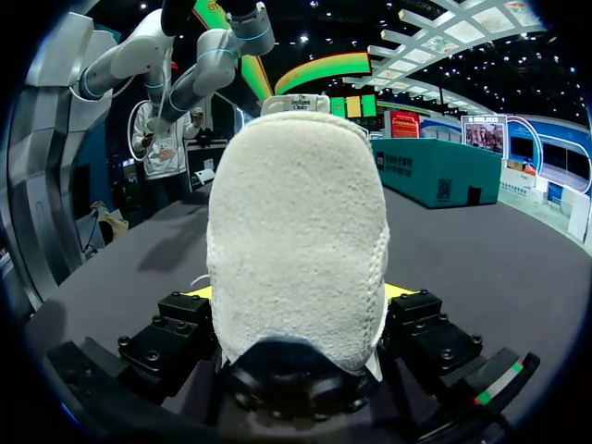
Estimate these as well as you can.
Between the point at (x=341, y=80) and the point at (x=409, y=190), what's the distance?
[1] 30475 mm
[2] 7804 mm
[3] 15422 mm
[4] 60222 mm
[2]
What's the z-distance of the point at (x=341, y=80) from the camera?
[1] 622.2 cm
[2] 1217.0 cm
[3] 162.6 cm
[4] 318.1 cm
[1]
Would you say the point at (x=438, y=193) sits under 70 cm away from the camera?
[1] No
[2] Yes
[2]
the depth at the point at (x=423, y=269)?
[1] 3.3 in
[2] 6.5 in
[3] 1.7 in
[2]
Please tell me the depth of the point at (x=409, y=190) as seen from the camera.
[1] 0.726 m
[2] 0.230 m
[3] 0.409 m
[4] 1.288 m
[3]
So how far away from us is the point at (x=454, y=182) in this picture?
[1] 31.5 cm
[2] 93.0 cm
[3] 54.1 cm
[1]
